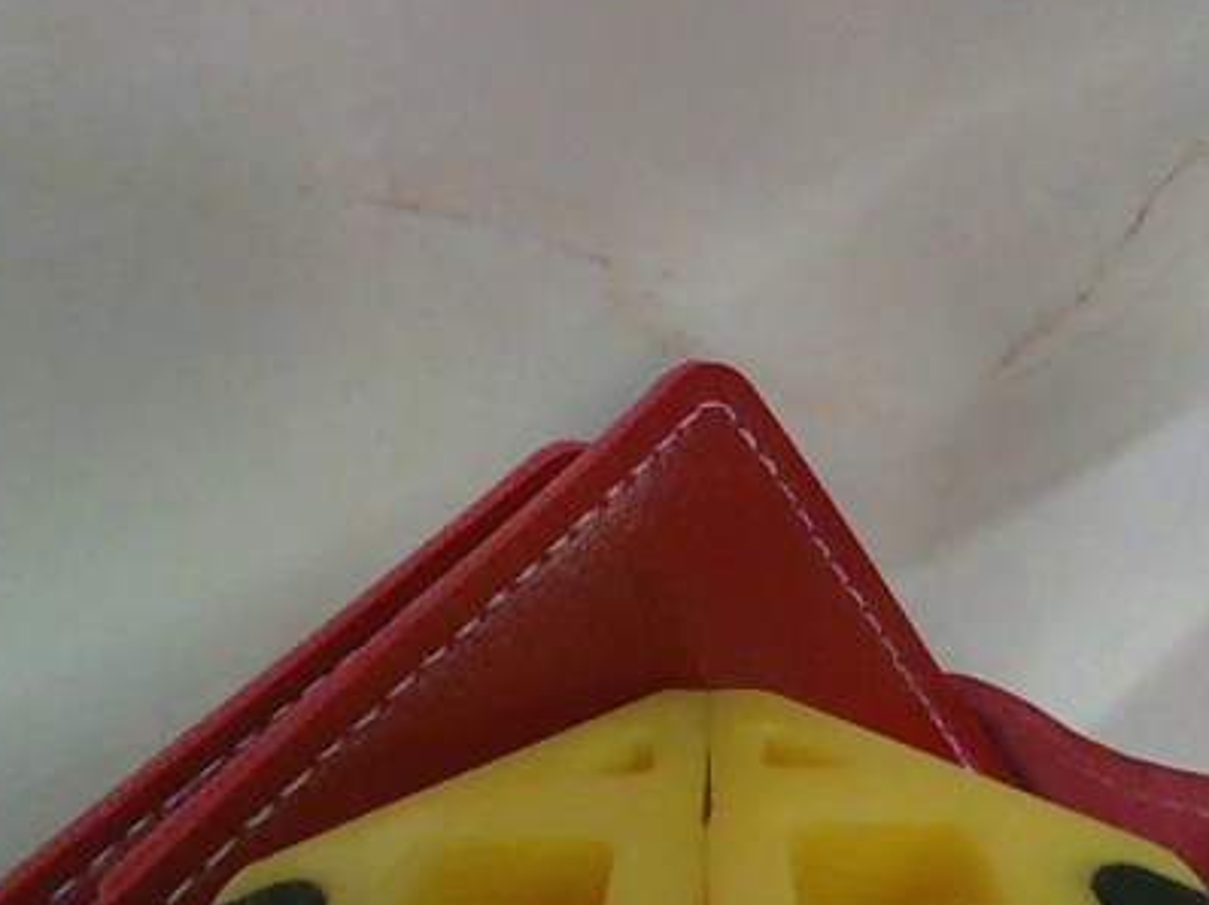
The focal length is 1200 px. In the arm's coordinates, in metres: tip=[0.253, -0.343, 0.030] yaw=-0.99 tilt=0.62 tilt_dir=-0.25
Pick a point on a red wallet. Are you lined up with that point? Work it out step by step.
Red wallet: at (675, 551)
Spot straight below the gripper: (632, 692)
Offset right in the picture: about 0.001 m
Offset up in the picture: about 0.015 m
Picture right, in the arm's axes = (cos(yaw), sin(yaw)) = (cos(-0.99), sin(-0.99)) = (0.549, -0.836)
Picture up, in the arm's axes = (-sin(yaw), cos(yaw)) = (0.836, 0.549)
Move = offset right * picture right + offset up * picture up = 0.001 * (0.549, -0.836) + 0.015 * (0.836, 0.549) = (0.013, 0.007) m
Goal = tip + move = (0.253, -0.343) + (0.013, 0.007) = (0.266, -0.336) m
Length of the move = sqrt(0.013^2 + 0.007^2) = 0.015 m
Lined up (within 0.02 m)? 0.015 < 0.02, so yes
